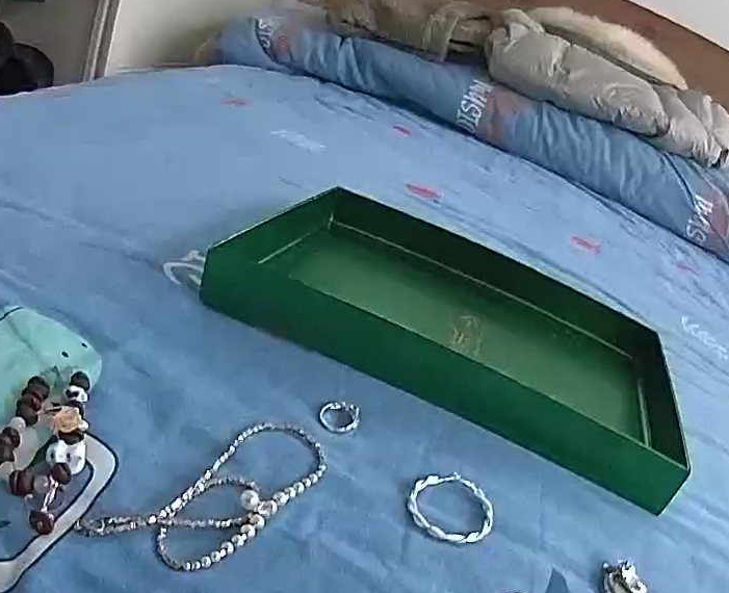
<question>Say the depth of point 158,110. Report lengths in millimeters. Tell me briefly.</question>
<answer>The estimated depth of point 158,110 from the camera is 815mm.</answer>
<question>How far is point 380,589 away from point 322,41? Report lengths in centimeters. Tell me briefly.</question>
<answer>A string stretched from point 380,589 to point 322,41 would measure 141.4cm.</answer>
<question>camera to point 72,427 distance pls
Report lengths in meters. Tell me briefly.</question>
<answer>The depth of point 72,427 is 0.249m.</answer>
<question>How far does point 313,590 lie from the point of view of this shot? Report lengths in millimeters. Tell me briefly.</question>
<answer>Point 313,590 appears at a camera distance of 218mm.</answer>
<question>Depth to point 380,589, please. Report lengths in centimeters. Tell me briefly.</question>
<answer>Point 380,589 has a depth from the camera of 22.5cm.</answer>
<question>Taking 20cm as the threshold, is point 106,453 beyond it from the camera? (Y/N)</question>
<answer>Y</answer>
